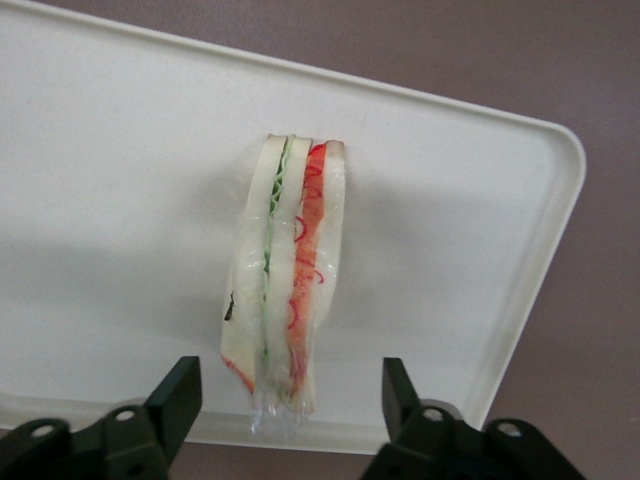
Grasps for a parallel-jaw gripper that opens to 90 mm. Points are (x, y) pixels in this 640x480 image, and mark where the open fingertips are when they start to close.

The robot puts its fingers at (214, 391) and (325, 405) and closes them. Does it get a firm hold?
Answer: No

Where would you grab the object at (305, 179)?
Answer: [[216, 272], [348, 287]]

